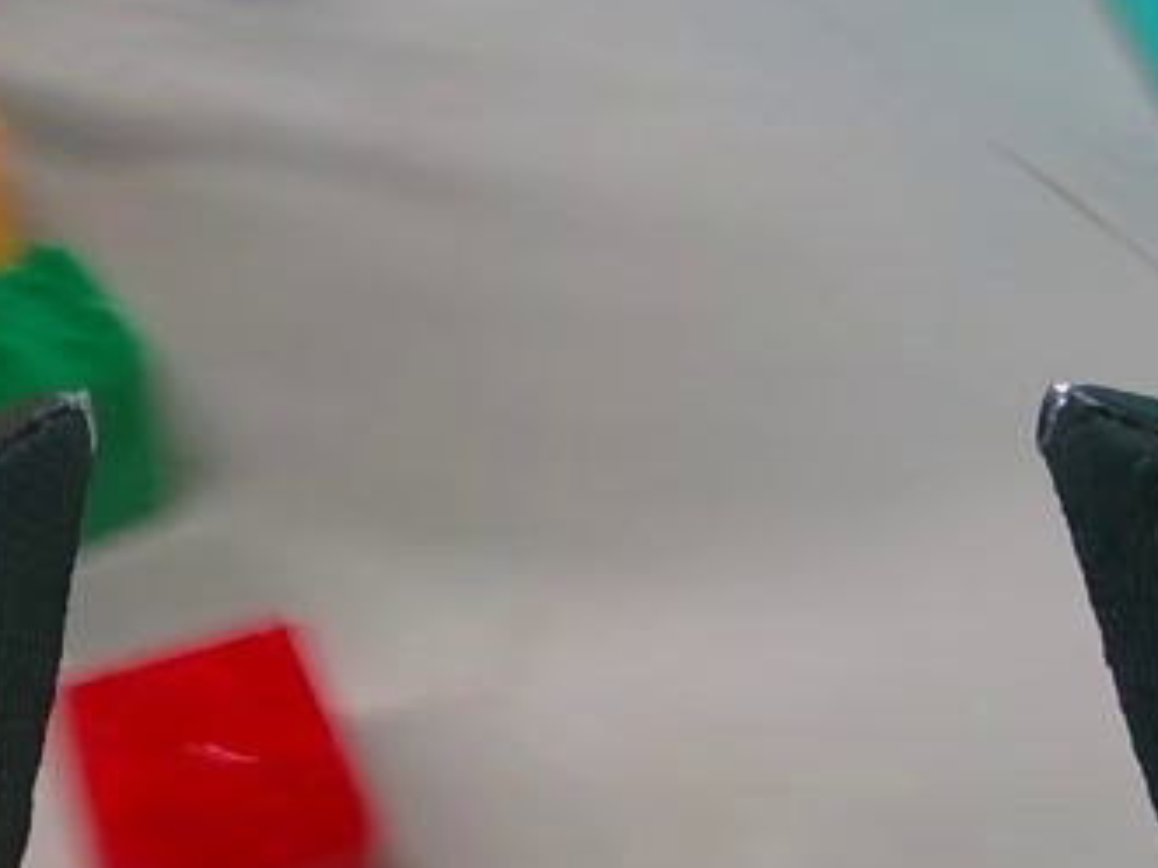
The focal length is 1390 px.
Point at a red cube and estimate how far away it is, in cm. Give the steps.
Position in the image: (225, 803)
Opposite edges: (99, 867), (361, 792)
Span in pixels = sqrt((361 - 99)^2 + (867 - 792)^2) = 273 px
True span: about 2.7 cm
Distance from the camera = focal length * true span / span in pixels = 1390 * 2.7 / 273 = 13.7 cm
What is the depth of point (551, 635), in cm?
20.5
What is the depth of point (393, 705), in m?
0.195
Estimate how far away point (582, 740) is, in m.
0.192
